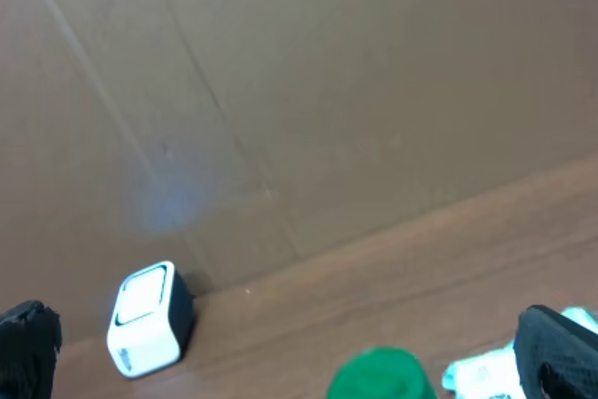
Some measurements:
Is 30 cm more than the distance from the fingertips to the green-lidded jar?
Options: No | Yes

Yes

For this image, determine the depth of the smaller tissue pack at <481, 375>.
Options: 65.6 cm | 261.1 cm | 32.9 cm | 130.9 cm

32.9 cm

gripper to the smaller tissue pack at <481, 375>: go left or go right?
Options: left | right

right

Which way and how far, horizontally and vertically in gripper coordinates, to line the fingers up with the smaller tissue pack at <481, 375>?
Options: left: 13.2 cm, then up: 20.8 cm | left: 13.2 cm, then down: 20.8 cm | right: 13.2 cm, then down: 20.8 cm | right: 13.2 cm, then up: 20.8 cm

right: 13.2 cm, then down: 20.8 cm

